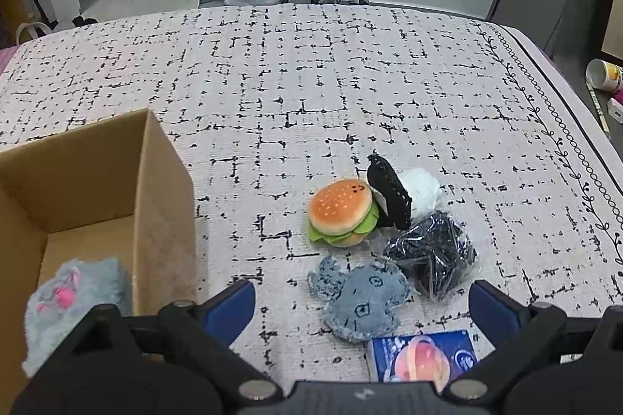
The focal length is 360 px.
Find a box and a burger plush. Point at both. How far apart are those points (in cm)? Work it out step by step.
Box: at (108, 188), depth ≈ 21.4 cm
Burger plush: at (342, 210), depth ≈ 25.0 cm
Offset across the image ≈ 17.1 cm
Depth offset = 25.0 - 21.4 = 3.6 cm
Straight-line distance = sqrt(offset across the image^2 + depth offset^2) = sqrt(17.1^2 + 3.6^2) = 17.5 cm
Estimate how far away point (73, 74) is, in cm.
35.6
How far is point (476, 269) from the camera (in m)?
0.282
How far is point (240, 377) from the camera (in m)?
0.062
